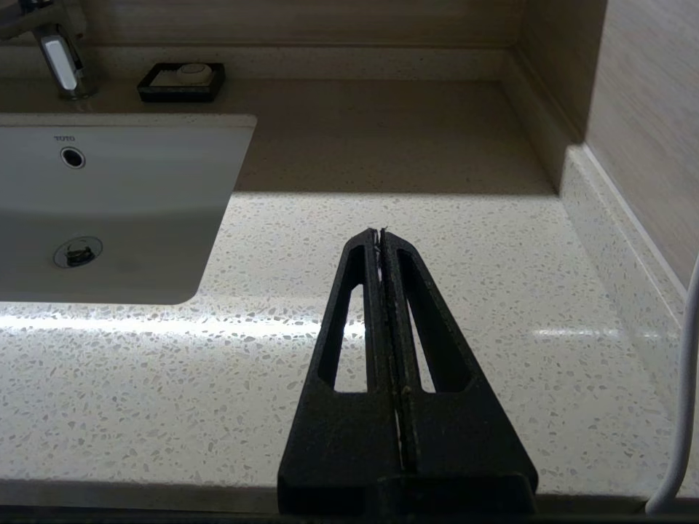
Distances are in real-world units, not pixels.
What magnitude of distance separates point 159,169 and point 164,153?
0.074 ft

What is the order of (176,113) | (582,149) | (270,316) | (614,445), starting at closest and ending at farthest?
(614,445) < (270,316) < (582,149) < (176,113)

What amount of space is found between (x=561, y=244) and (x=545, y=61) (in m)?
0.24

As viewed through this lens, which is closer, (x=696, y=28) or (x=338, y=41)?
(x=696, y=28)

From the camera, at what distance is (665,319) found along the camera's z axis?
0.978ft

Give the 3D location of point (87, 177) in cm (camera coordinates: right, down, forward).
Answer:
(-34.1, -10.9, 60.3)

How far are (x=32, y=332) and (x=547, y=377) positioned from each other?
13.87 inches

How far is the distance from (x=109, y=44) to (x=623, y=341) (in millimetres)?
678

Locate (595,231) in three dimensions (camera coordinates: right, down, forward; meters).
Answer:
(0.196, -0.024, 0.374)

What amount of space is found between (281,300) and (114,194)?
0.39 meters

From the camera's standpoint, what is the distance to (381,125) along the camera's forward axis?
531mm

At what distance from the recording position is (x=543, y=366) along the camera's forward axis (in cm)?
30.6

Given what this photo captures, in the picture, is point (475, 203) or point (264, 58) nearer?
point (475, 203)

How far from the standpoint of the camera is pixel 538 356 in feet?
1.02

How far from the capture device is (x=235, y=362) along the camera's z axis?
0.31 m

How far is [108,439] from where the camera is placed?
0.890ft

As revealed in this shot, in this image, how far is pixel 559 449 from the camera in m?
0.27

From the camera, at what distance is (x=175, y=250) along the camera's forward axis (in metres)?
0.55

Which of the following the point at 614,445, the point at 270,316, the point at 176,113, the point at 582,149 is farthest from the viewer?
the point at 176,113

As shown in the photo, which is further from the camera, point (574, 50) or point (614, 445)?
point (574, 50)

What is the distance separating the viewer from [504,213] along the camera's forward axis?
1.366 ft

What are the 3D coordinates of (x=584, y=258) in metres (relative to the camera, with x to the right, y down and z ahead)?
(0.189, -0.003, 0.379)

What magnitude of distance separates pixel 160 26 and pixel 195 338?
0.47 meters
